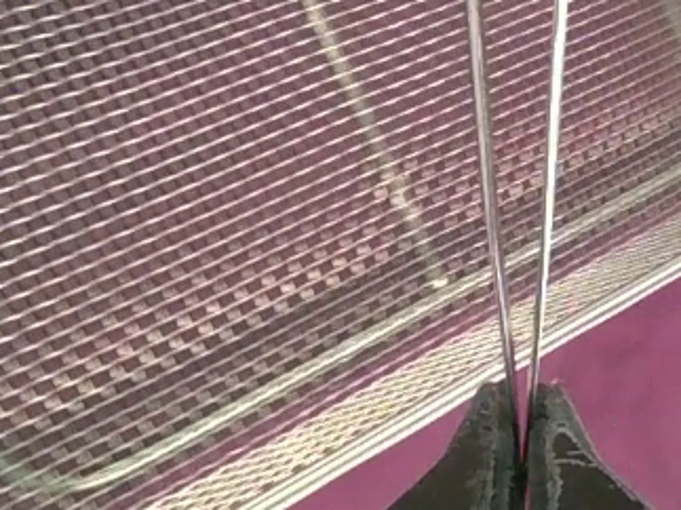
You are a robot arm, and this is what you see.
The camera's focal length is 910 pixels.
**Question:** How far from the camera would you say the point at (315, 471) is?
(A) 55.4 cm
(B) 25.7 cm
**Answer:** (B) 25.7 cm

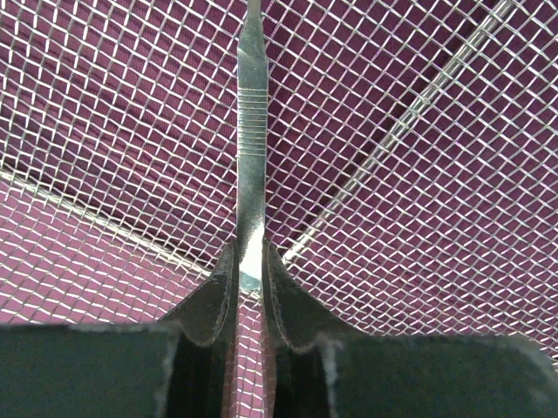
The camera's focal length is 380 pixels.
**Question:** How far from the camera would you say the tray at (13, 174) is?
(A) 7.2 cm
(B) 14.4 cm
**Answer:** (B) 14.4 cm

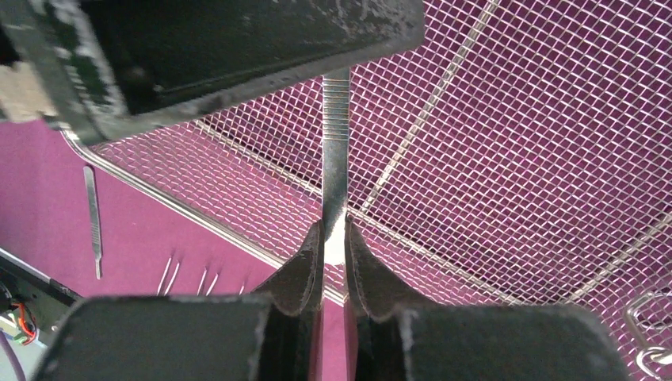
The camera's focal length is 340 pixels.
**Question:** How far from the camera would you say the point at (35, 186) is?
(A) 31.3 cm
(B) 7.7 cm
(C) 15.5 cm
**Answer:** (A) 31.3 cm

